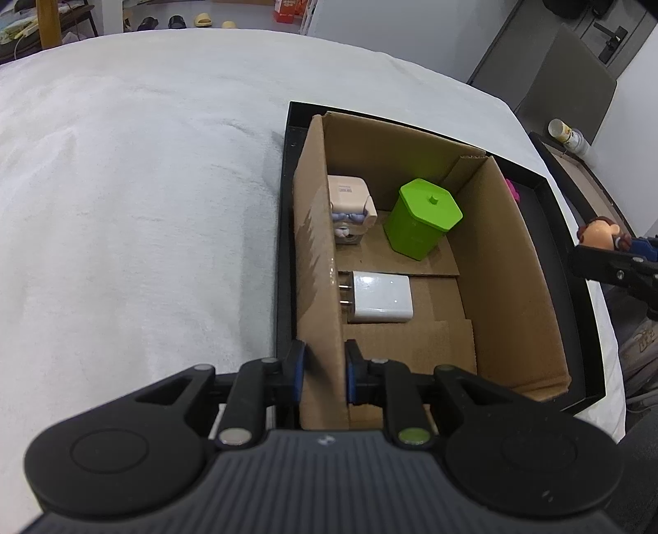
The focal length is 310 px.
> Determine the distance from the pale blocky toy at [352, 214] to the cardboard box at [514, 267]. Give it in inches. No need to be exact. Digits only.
5
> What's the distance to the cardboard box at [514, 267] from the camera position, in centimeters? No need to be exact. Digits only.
20
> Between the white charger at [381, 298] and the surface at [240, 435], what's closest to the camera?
surface at [240, 435]
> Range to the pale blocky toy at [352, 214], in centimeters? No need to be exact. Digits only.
22
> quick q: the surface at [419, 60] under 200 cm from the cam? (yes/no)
yes
